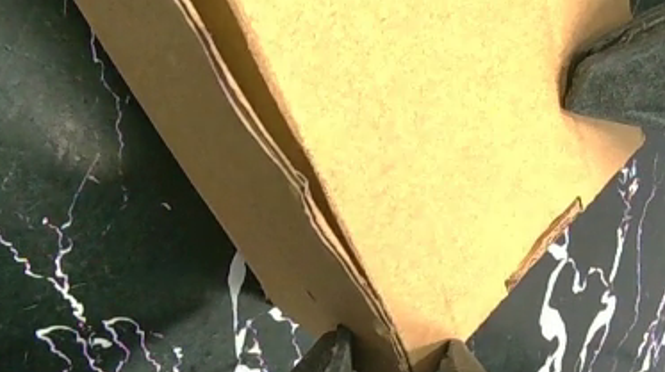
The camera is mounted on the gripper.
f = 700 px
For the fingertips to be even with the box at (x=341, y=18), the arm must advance 0.008 m.
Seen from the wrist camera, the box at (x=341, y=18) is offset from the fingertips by 0.007 m left.
